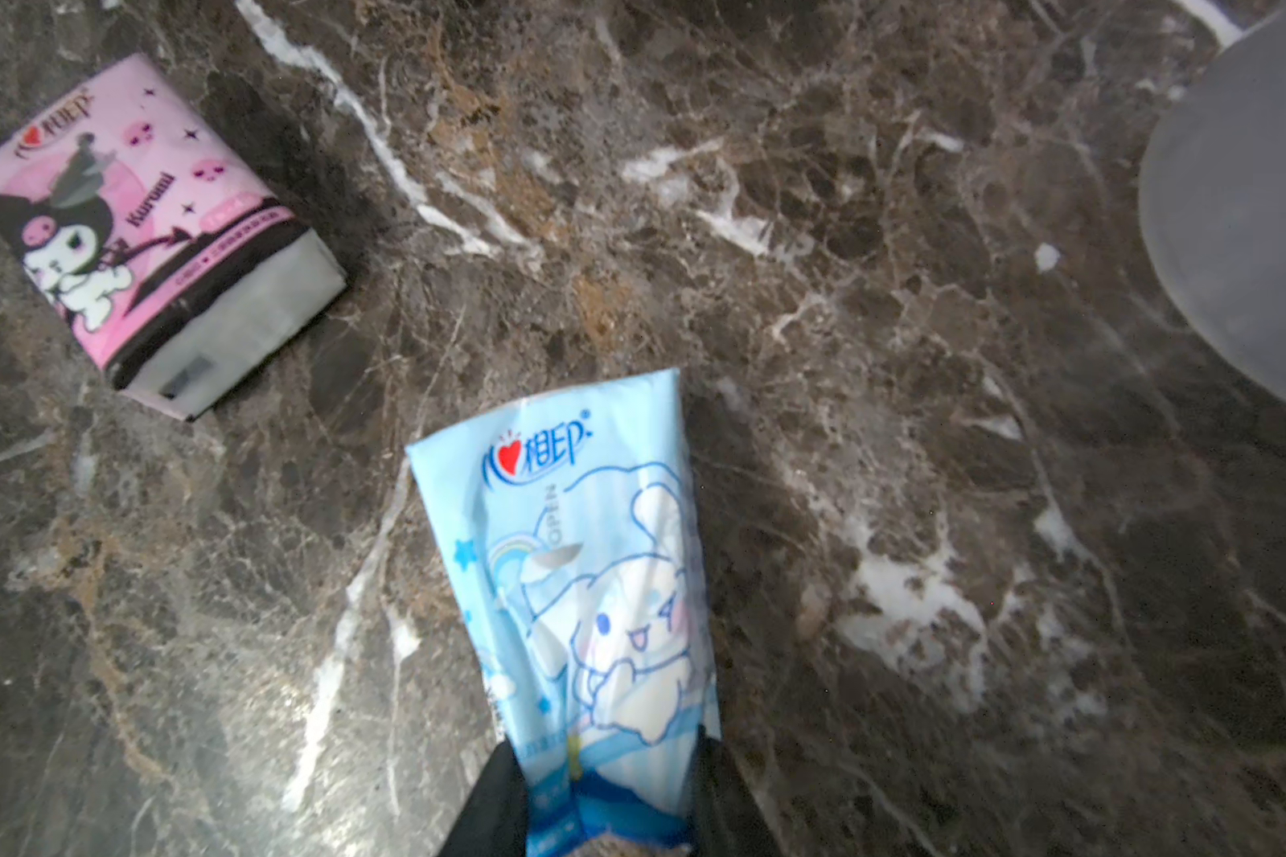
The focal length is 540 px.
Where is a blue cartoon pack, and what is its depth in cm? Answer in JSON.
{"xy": [558, 495], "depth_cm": 9.4}
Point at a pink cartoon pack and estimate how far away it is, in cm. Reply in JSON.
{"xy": [183, 271], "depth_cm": 11.9}
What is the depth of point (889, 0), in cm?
14.9
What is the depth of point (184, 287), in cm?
11.8
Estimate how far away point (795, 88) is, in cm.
14.6
